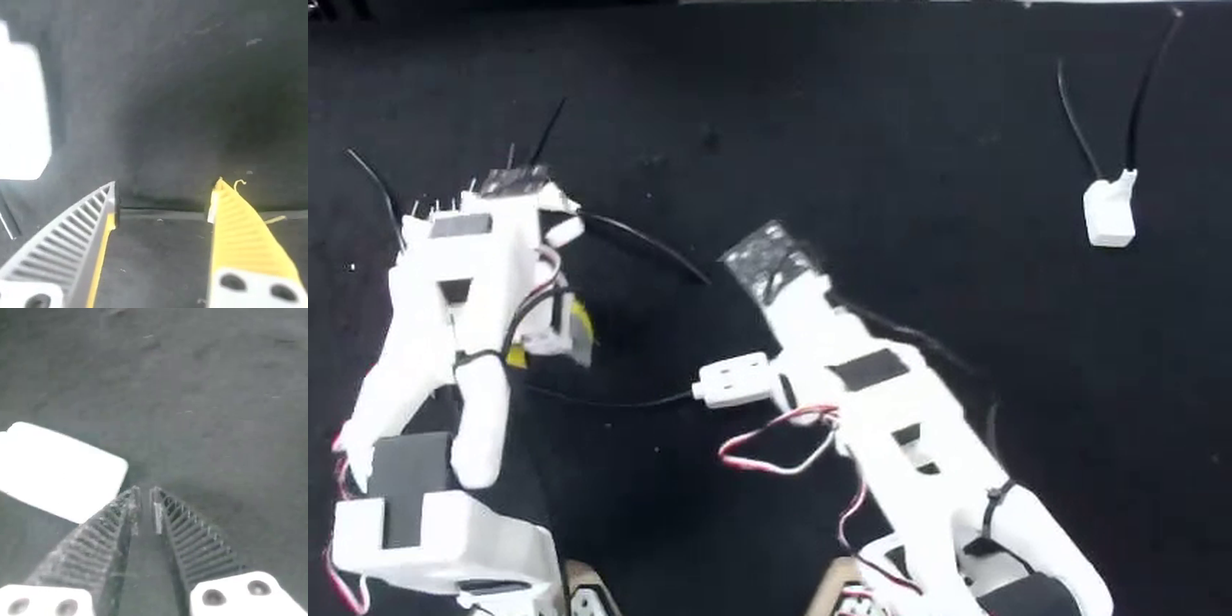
From the camera, how far is the surface at (0, 554)? 141 mm
Range to the socket block @ (55, 471)? 128 mm
Tell me the distance between the surface at (156, 576) and the socket block @ (55, 471). 70 mm
Estimate the camera's range to the surface at (266, 323). 140 mm
Judging from the image, how far is the surface at (7, 546) from the surface at (266, 323)? 164 mm
